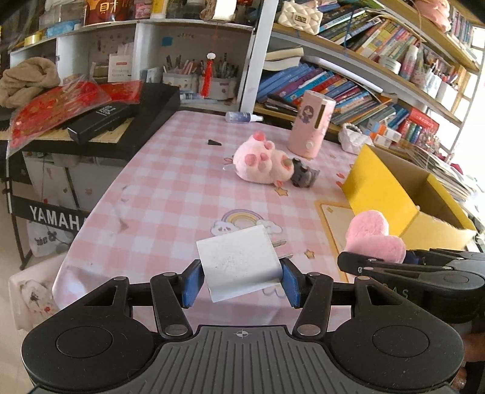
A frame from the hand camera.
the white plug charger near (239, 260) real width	4.7cm.
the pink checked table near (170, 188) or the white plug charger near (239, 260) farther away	The pink checked table.
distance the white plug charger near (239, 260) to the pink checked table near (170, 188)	26.1cm.
